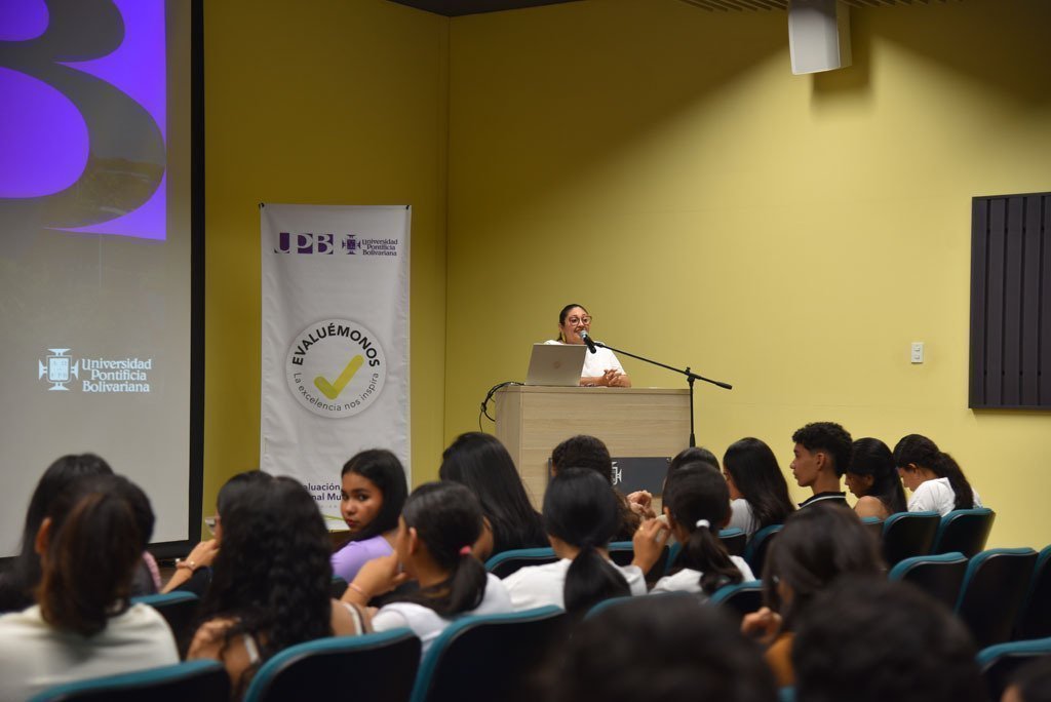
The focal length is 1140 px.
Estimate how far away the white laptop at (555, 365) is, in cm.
599.2
